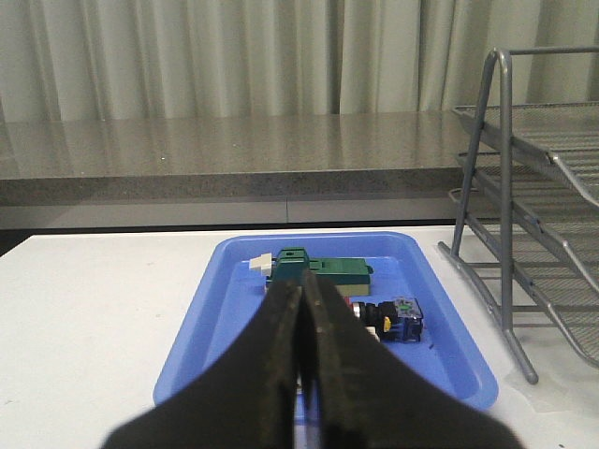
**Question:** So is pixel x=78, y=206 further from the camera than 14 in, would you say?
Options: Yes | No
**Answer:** Yes

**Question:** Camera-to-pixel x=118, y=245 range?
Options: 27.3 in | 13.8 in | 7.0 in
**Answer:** 27.3 in

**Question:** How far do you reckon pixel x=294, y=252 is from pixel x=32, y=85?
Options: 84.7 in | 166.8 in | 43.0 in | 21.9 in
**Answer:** 43.0 in

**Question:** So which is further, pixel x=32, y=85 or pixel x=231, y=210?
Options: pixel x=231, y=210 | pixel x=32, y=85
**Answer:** pixel x=32, y=85

